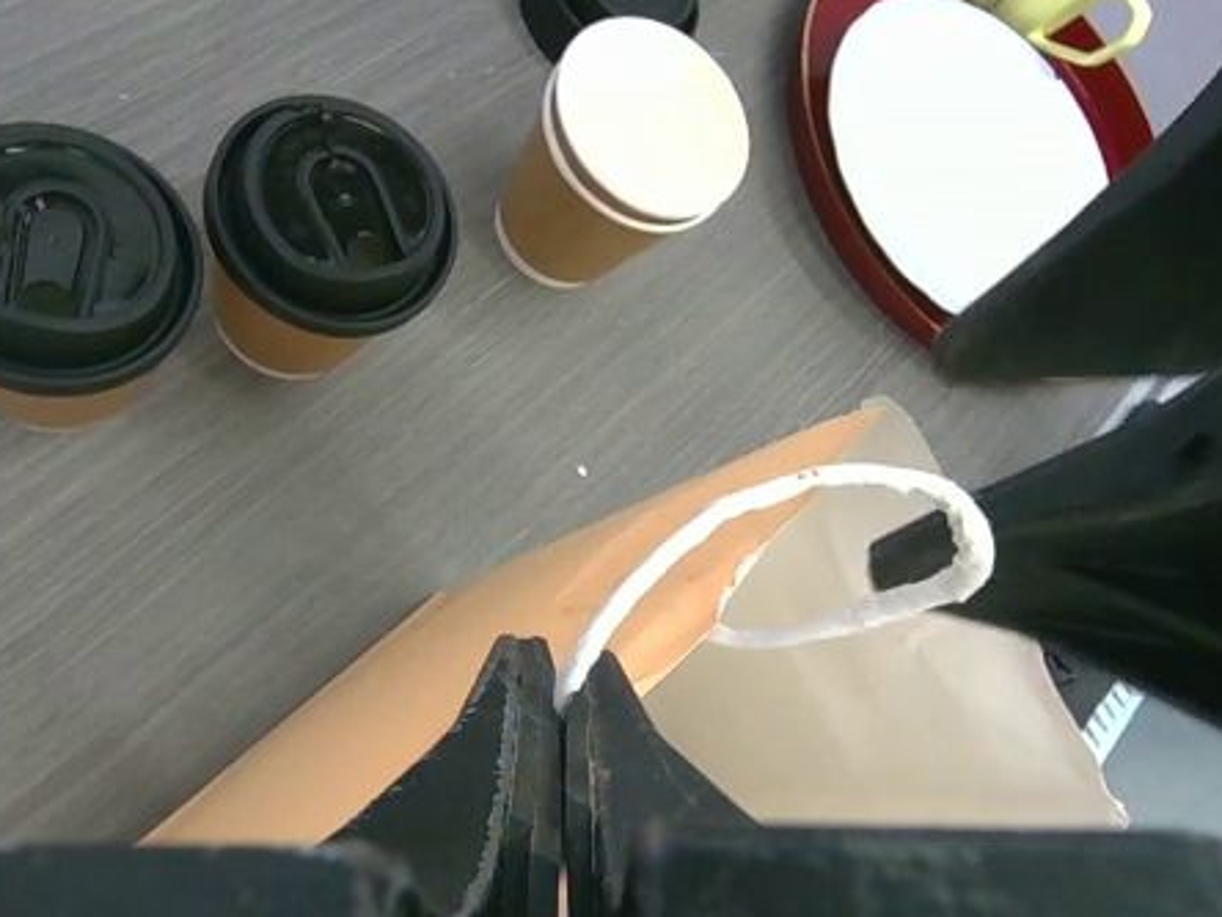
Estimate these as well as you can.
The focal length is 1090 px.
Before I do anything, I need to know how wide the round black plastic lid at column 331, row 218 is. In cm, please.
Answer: It's about 8.7 centimeters across.
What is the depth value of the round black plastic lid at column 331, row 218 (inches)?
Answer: Close to 14.6 inches.
